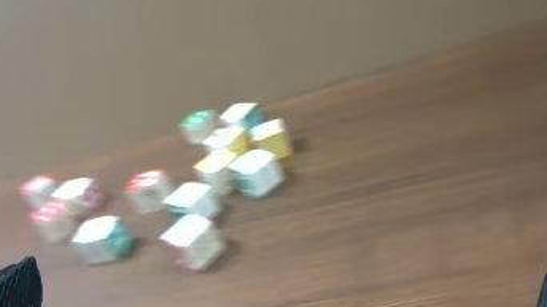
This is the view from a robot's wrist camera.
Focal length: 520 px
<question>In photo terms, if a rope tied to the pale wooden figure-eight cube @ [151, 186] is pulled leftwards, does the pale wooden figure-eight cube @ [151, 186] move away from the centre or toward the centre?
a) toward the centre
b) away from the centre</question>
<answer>b)</answer>
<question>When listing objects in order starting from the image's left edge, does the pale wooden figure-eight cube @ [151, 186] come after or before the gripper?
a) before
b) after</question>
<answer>a)</answer>
